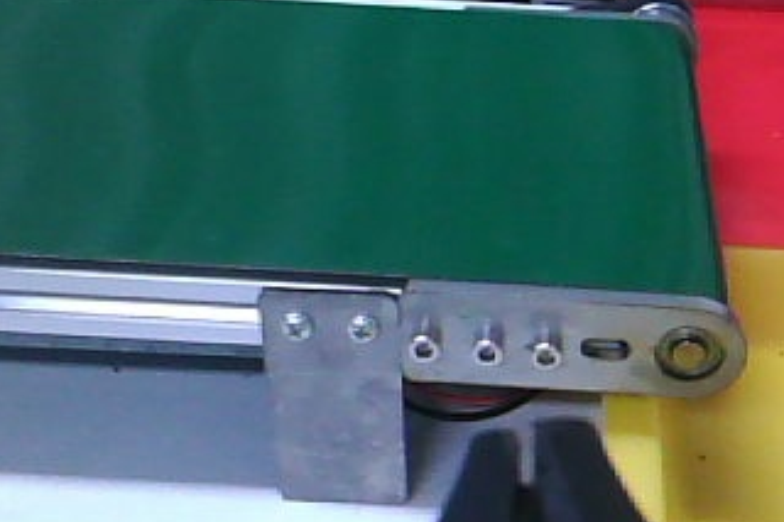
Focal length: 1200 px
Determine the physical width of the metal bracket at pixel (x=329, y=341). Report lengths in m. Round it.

0.03 m.

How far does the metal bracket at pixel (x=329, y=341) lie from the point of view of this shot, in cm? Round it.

29 cm.

